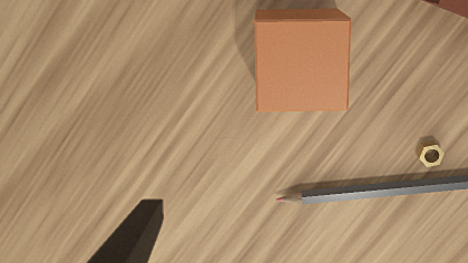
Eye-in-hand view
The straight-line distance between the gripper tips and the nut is 172 mm.
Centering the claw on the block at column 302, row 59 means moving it 7 mm to the left and 21 mm up.
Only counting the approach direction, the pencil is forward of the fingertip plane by 143 mm.
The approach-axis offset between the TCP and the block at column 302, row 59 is 104 mm.
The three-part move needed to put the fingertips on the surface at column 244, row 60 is 37 mm to the left, 12 mm up and 148 mm forward.
